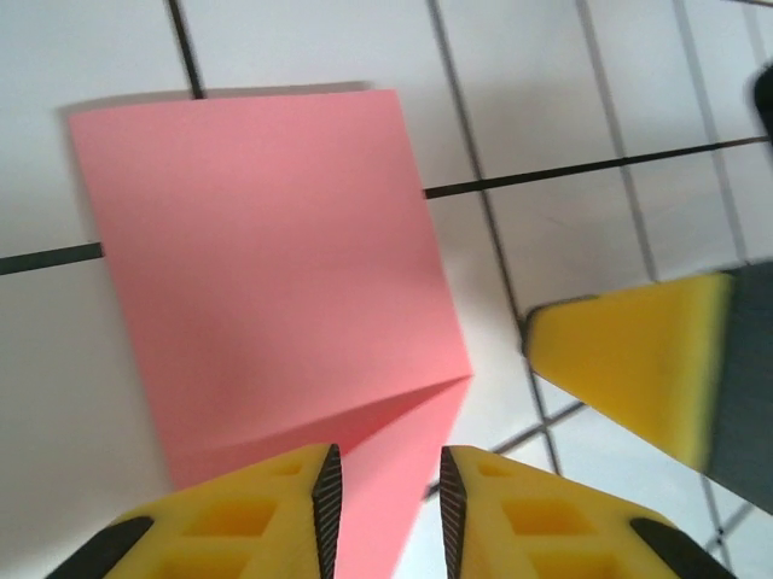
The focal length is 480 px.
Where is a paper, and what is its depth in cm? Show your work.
Pixel: (263, 222)
Endpoints: (140, 371), (446, 286)
Size in pixels = sqrt((446 - 140)**2 + (371 - 286)**2) = 318 px
Actual size ~ 10.2 cm
Depth = focal length * actual size / size in pixels = 480 * 10.2 / 318 = 15.4 cm
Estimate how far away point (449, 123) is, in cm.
18.5
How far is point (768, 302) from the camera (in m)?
0.08
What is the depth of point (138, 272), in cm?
12.5
